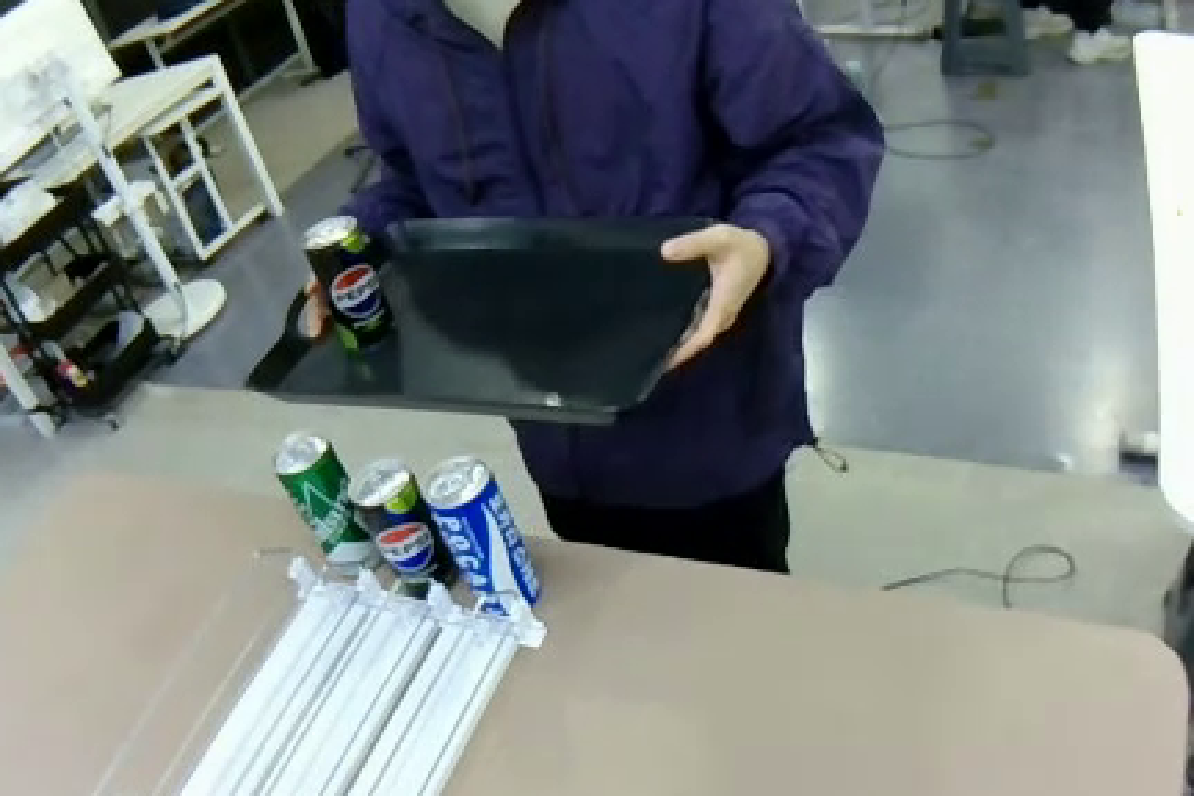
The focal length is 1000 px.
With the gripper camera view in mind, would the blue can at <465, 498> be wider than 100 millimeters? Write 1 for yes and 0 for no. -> 0
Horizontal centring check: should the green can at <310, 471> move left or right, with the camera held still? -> right
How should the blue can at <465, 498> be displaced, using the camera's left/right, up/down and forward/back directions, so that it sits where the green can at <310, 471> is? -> left by 140 millimeters, then up by 26 millimeters, then forward by 71 millimeters
